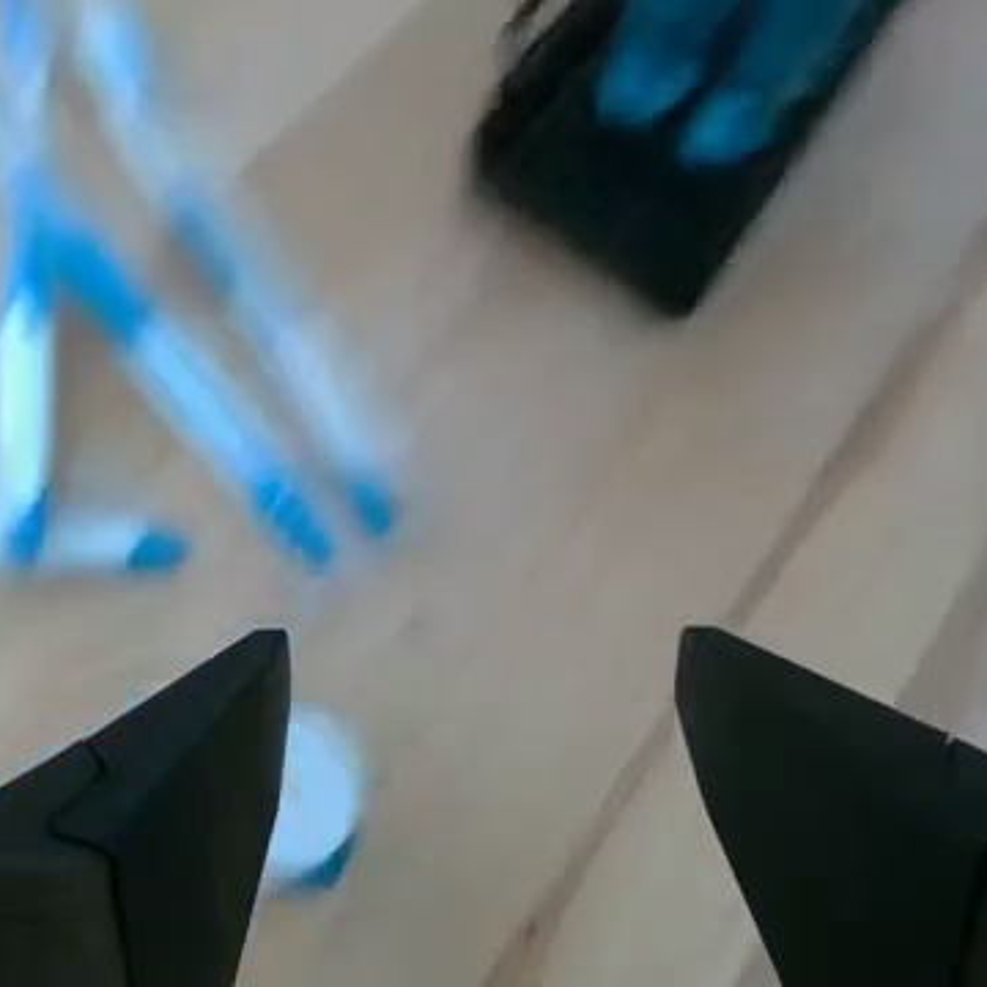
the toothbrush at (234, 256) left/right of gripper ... left
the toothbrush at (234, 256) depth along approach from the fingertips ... 6 in
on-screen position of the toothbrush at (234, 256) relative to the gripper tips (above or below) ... above
